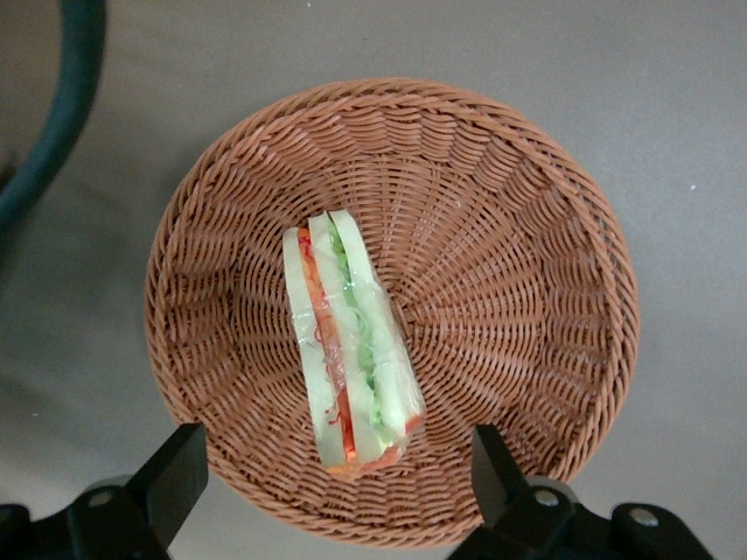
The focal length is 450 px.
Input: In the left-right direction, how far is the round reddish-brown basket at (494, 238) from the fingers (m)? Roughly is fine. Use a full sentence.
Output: The sideways correction needed to align the end effector with the round reddish-brown basket at (494, 238) is 0.09 metres right.
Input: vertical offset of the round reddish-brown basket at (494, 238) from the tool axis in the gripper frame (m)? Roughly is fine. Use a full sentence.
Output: The TCP, moving up or down in the gripper's own frame to center on the round reddish-brown basket at (494, 238), needs to go 0.06 metres up.
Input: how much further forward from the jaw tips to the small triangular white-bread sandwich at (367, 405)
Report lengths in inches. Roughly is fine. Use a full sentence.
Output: Along the tool axis, the small triangular white-bread sandwich at (367, 405) sits beyond the tool tip by 2 inches.
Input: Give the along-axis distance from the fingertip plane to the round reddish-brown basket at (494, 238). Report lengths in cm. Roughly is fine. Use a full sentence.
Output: Projected onto the approach axis, the distance from the fingertips to the round reddish-brown basket at (494, 238) comes to 14 centimetres.
